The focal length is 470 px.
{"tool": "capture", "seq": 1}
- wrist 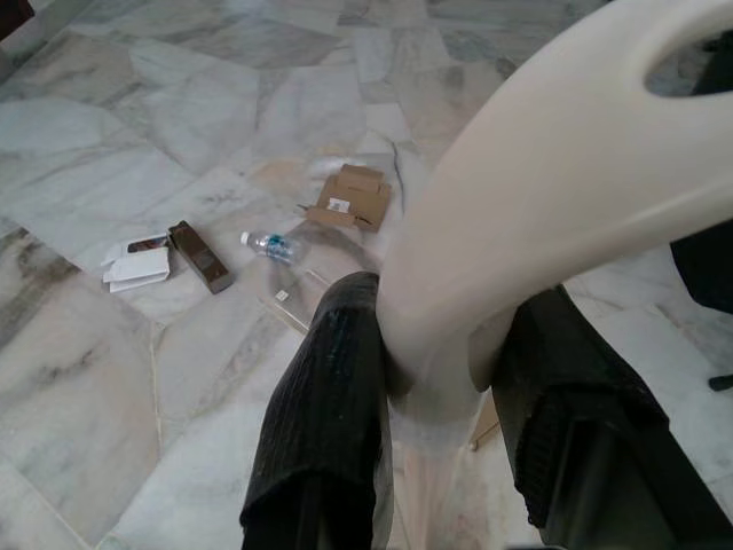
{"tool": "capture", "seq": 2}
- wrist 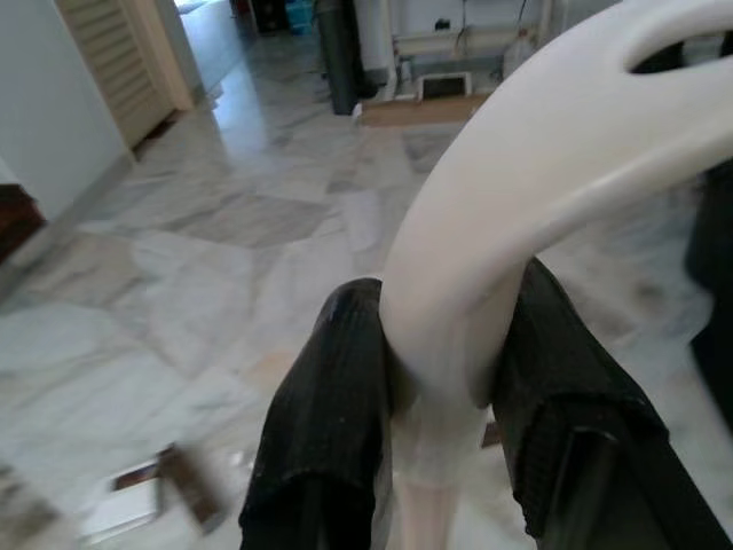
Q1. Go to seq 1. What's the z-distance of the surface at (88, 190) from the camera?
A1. 43 inches

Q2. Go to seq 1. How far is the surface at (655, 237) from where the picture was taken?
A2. 3 inches

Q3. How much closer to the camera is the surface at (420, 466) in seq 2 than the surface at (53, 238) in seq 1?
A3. 36 inches

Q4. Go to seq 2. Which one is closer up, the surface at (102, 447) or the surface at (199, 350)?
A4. the surface at (102, 447)

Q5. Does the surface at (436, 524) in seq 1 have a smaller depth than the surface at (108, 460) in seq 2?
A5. yes

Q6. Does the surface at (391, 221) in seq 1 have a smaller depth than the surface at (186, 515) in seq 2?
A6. no

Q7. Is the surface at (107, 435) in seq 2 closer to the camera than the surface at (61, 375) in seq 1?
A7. no

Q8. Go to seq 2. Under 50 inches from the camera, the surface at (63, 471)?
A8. yes

